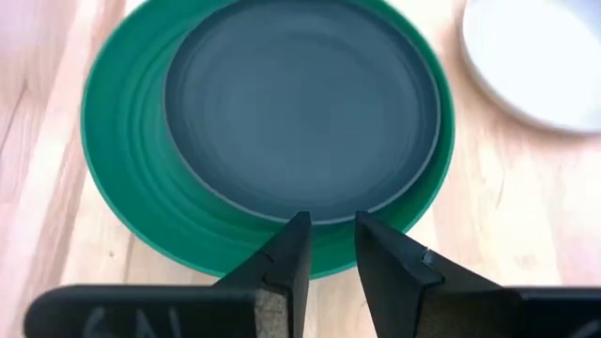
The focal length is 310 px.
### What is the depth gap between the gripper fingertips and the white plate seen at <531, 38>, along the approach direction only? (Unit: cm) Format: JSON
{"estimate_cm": 23.2}

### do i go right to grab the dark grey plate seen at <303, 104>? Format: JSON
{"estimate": false}

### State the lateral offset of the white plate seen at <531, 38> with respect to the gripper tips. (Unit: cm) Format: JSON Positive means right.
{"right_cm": 21.6}

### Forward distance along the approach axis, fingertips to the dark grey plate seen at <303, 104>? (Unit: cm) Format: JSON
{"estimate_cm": 13.5}

